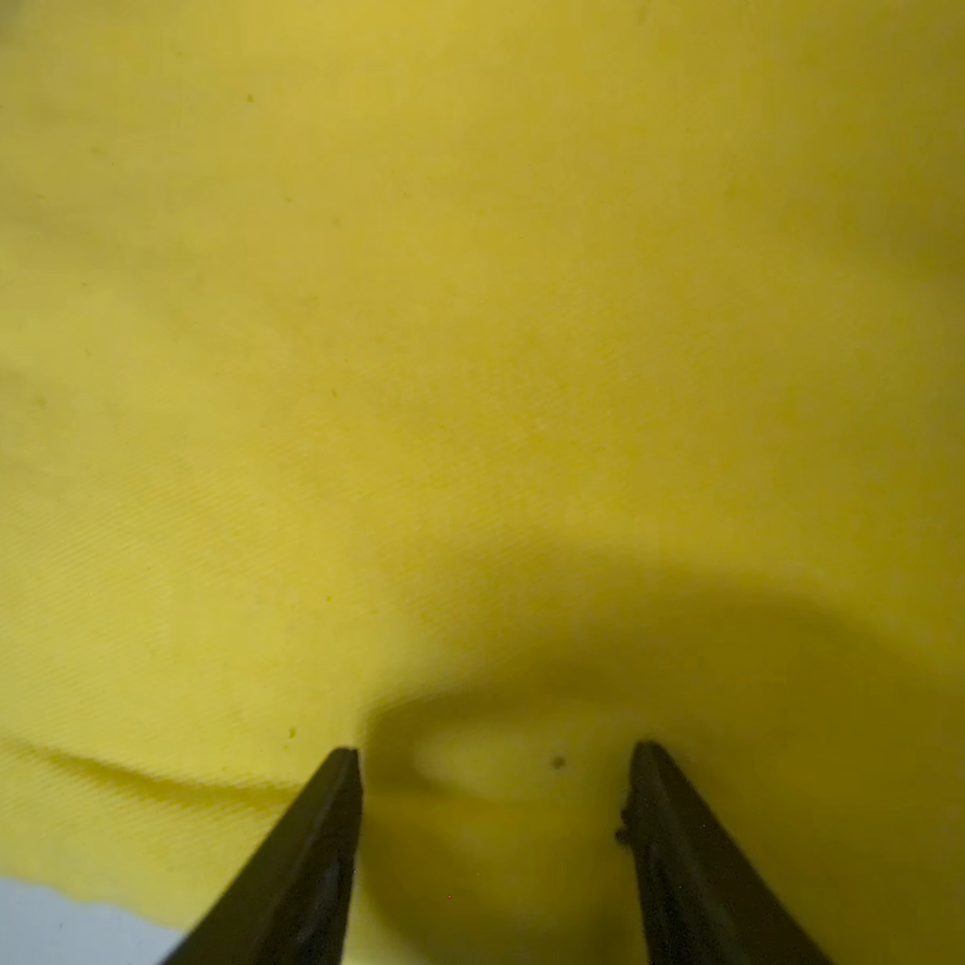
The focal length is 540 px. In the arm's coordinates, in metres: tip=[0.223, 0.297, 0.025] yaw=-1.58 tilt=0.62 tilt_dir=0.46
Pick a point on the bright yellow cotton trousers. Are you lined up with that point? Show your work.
Bright yellow cotton trousers: at (481, 390)
Going straight down, the gripper lands at: (492, 777)
Error right in the image: about -0.003 m
Error up in the image: about 0.066 m
Image right, in the arm's axes = (cos(yaw), sin(yaw)) = (cos(-1.58), sin(-1.58)) = (-0.009, -1.000)
Image up, in the arm's axes = (-sin(yaw), cos(yaw)) = (1.000, -0.009)
Move = error right * image right + error up * image up = -0.003 * (-0.009, -1.000) + 0.066 * (1.000, -0.009) = (0.066, 0.002) m
New position = tip + move = (0.223, 0.297) + (0.066, 0.002) = (0.289, 0.299) m
Distance to move = sqrt(0.066^2 + 0.002^2) = 0.066 m
Lined up (within 0.02 m)? 0.066 >= 0.02, so no
